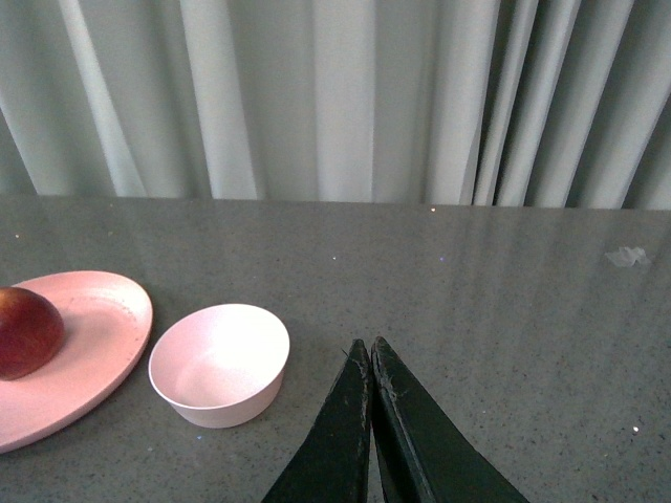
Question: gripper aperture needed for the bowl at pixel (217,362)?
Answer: 116 mm.

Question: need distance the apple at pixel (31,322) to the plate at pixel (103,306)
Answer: 94 mm.

